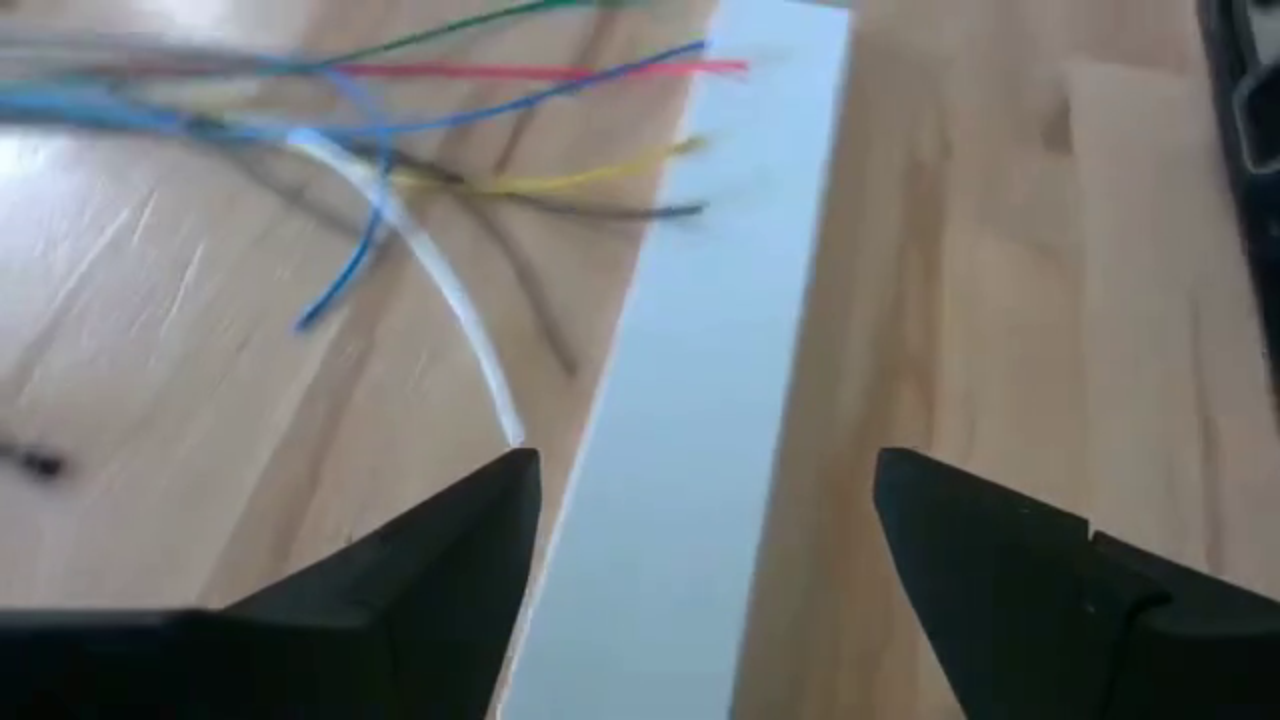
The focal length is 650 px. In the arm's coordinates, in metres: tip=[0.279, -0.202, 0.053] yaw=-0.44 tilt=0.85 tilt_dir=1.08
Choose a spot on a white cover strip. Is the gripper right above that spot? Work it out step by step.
White cover strip: pixel (701, 401)
Spot straight below the gripper: (672, 556)
Gap right in the image ≈ 0.009 m
Gap up in the image ≈ 0.043 m
Image right, in the arm's axes = (cos(yaw), sin(yaw)) = (cos(-0.44), sin(-0.44)) = (0.905, -0.426)
Image up, in the arm's axes = (-sin(yaw), cos(yaw)) = (0.426, 0.905)
Move = gap right × image right + gap up × image up = 0.009 × (0.905, -0.426) + 0.043 × (0.426, 0.905) = (0.026, 0.035) m
Goal = tip + move = (0.279, -0.202) + (0.026, 0.035) = (0.305, -0.167) m
Distance to move = √(0.026² + 0.035²) = 0.044 m
Lined up (within 0.02 m)? 0.044 ≥ 0.02, so no
